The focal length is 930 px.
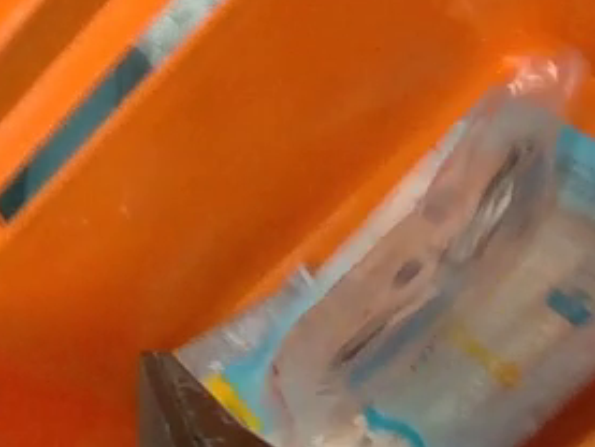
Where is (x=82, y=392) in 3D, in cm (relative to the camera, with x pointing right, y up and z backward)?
(-7.8, -6.2, -33.2)

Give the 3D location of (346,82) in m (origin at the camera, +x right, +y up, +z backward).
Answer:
(0.015, 0.047, -0.329)

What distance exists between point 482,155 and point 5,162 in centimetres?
17.0

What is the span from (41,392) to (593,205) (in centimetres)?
19.3

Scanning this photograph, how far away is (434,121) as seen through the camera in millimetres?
367

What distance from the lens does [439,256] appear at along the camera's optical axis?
1.091 feet

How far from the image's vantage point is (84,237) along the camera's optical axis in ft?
0.99

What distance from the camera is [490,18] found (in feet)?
1.14

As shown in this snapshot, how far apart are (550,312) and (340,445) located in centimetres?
7.6

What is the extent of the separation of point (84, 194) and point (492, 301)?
0.435ft

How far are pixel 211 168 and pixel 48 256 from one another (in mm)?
63

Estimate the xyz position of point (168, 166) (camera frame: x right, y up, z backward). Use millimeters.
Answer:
(-42, 19, -303)

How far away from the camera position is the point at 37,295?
0.30m

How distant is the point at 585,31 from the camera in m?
0.32

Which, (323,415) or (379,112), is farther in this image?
(379,112)

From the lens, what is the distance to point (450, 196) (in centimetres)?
34.7

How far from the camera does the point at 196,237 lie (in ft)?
1.11

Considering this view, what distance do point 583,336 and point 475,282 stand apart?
35 millimetres

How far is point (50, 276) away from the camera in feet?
0.99
